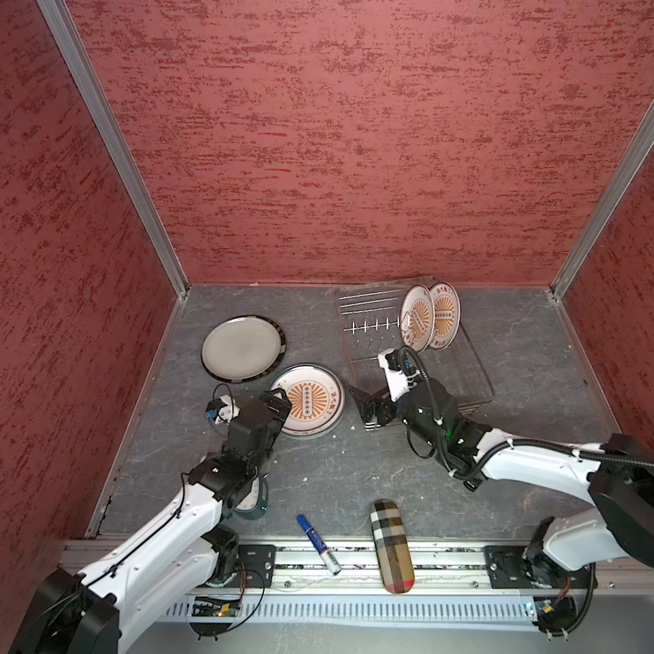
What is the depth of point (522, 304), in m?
1.223
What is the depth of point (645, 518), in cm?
43.2
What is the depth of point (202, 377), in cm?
102.2
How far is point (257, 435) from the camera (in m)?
0.649
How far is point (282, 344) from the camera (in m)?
1.068
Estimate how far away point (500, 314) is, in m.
1.196
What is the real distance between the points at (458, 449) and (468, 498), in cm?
28.4
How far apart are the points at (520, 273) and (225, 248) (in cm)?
91.3
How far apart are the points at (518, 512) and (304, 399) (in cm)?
53.0
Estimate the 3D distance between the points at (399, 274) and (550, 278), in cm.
49.0
